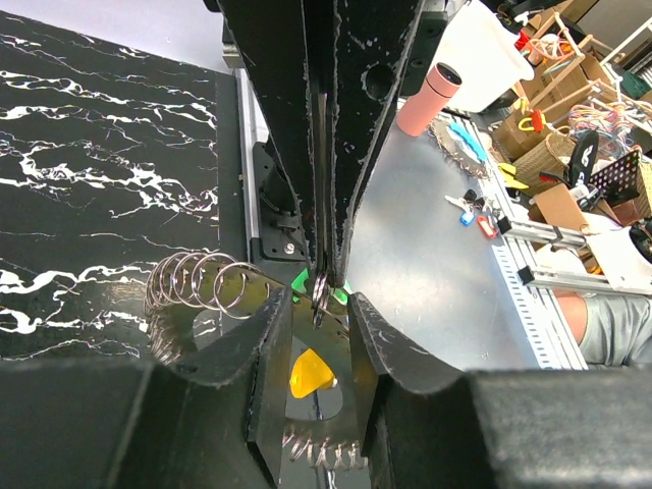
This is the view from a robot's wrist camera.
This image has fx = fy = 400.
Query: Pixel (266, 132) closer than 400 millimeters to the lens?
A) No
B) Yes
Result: A
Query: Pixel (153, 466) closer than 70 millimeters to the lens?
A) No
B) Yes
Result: B
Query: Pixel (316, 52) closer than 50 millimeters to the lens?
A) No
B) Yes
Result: A
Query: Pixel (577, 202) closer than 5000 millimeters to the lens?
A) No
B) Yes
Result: B
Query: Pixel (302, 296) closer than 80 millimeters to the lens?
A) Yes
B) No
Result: B
